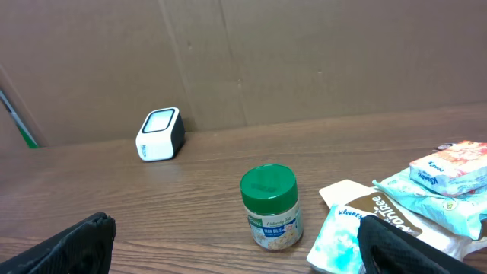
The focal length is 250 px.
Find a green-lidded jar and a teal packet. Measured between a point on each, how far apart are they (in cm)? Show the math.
Green-lidded jar: at (268, 183), depth ≈ 28.0 cm
Teal packet: at (459, 213), depth ≈ 21.7 cm
Difference across the image ≈ 16.3 cm
Depth difference = 28.0 − 21.7 = 6.3 cm
Distance = √(difference across the image² + depth difference²) = √(16.3² + 6.3²) = 17.5 cm
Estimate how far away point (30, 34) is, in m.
0.699
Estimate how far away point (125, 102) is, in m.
0.725
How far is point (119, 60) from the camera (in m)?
0.666
